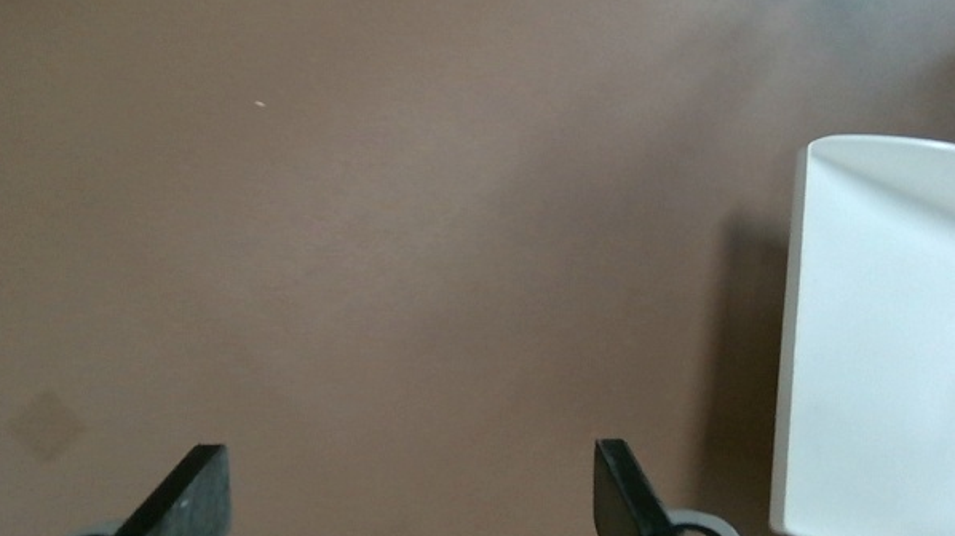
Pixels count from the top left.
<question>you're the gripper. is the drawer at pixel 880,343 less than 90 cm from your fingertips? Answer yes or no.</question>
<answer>yes</answer>
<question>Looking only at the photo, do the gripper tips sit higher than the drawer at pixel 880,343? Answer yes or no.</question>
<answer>no</answer>
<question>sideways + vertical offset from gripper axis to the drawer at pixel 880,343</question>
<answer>right 29.6 cm, then down 4.1 cm</answer>
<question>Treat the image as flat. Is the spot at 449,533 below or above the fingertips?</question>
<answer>below</answer>
